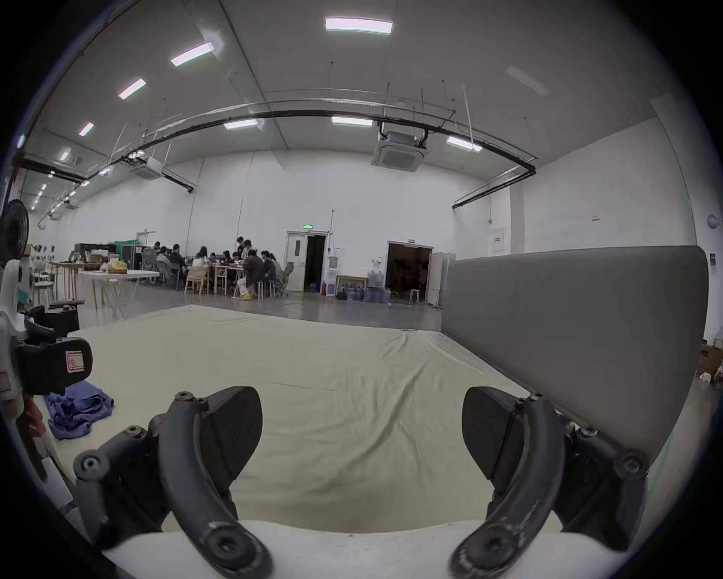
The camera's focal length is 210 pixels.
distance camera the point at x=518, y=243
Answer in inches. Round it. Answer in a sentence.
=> The camera sees the point at x=518, y=243 at a depth of 248 inches.
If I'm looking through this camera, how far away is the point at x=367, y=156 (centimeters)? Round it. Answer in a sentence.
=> The range from the camera to the point at x=367, y=156 is 692 centimeters.
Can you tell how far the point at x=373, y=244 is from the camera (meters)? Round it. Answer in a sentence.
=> Measured from the camera, the point at x=373, y=244 is 7.27 meters away.
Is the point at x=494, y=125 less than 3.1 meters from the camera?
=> no
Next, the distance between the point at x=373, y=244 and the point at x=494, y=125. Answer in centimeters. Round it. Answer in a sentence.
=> As the crow flies, the point at x=373, y=244 to the point at x=494, y=125 is 543 centimeters.
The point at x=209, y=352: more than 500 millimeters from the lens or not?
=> yes
